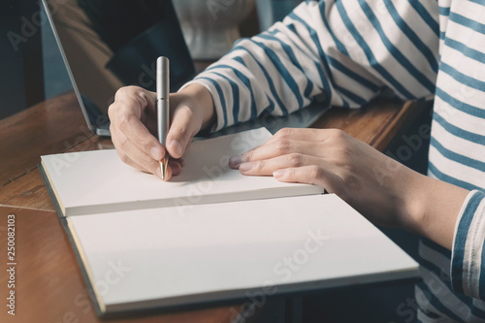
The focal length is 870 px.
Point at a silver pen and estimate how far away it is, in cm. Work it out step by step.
Pixel: (163, 107)
Edge pixels: (162, 56), (164, 178)
Size in the image = √((164 - 162)² + (178 - 56)²) = 122 px
Physical size ≈ 9.5 cm
Depth = focal length × physical size / size in the image = 870 × 9.5 / 122 = 67.7 cm
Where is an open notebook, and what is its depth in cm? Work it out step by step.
Pixel: (210, 230)
Edge pixels: (59, 212), (414, 262)
Size in the image = √((414 - 59)² + (262 - 212)²) = 359 px
Physical size ≈ 23.2 cm
Depth = focal length × physical size / size in the image = 870 × 23.2 / 359 = 56.2 cm
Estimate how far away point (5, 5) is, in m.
0.837
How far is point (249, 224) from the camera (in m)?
0.570
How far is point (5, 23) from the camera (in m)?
0.835
